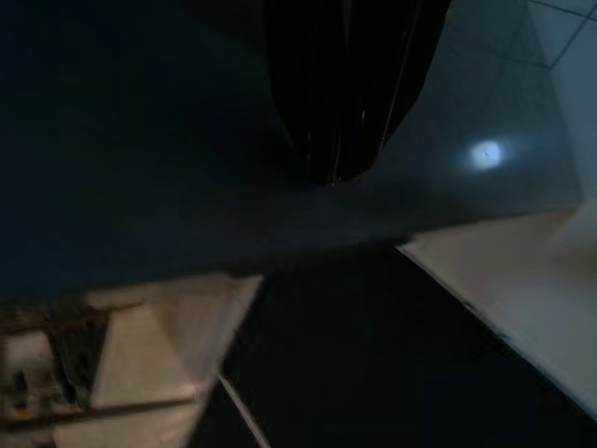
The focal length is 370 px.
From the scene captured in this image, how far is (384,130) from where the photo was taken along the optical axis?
7.9 centimetres
